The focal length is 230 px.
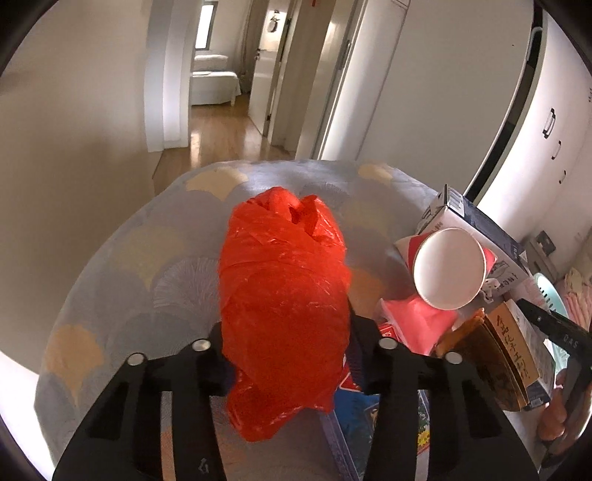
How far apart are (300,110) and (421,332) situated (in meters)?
1.989

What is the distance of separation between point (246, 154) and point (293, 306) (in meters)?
2.034

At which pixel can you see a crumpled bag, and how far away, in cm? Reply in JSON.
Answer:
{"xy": [285, 296], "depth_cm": 8.3}

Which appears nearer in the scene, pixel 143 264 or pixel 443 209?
pixel 143 264

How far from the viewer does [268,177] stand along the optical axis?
0.234 metres

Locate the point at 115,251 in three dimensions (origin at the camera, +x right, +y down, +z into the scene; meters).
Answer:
(-0.147, 0.006, 0.142)

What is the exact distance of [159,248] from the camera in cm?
15.4

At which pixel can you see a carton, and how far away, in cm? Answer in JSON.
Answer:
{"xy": [477, 226], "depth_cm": 16.3}

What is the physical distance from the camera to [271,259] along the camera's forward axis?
92mm

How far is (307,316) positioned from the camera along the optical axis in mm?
81

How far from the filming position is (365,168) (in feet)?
0.979

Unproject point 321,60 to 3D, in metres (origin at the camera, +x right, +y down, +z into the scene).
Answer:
(0.116, -0.835, 0.778)

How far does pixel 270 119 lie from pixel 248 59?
7.557ft

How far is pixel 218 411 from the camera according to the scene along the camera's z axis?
0.307ft

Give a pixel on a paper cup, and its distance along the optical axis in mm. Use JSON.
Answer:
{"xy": [450, 268], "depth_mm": 122}

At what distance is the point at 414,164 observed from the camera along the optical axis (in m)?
0.691

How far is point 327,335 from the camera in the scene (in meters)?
0.080

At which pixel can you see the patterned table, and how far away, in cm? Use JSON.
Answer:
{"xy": [122, 266], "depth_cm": 13.6}

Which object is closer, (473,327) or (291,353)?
(291,353)

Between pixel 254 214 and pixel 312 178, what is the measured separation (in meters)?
0.162

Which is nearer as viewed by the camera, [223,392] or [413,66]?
[223,392]
